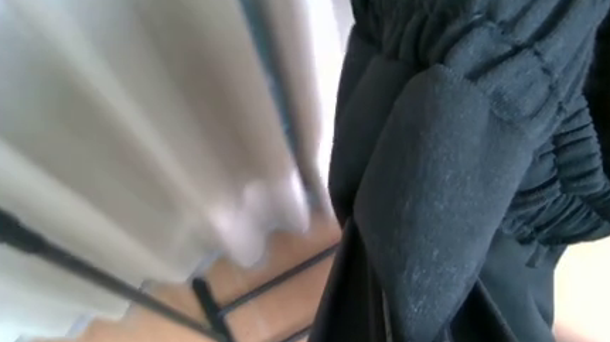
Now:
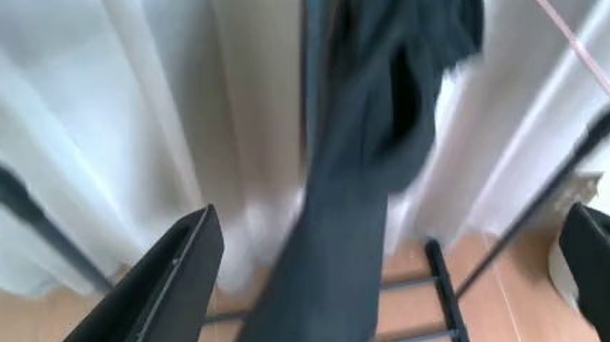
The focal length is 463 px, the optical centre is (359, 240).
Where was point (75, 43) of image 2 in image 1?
[5, 63]
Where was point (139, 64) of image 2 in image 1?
[78, 65]
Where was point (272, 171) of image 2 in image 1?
[249, 134]
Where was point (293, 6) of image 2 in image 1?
out of view
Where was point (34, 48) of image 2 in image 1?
out of view
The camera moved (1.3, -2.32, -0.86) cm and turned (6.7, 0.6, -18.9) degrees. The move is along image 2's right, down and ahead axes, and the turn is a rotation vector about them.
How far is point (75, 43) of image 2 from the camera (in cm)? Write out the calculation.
Match in image 1: (5, 63)
Lens distortion: small
Corrected for the turn = (5, 63) rotated by (-6.7, -0.6, 18.9) degrees = (80, 21)
Disparity in y = 21 − 43 = -22 px
Pixels from centre = 21 − 240 = -219 px
Depth = (focal length × move down − pixels from centre × move ahead) ÷ disparity = (463 × (-2.32) − (-219) × (-0.86)) ÷ (-22) = (-1074.16 − 188.34) ÷ (-22) = -1262.5 ÷ (-22) = 57.4 cm
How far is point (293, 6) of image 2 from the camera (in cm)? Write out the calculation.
Match in image 1: out of view, so can't triangulate
Depth by eye ≈ 55.9 cm
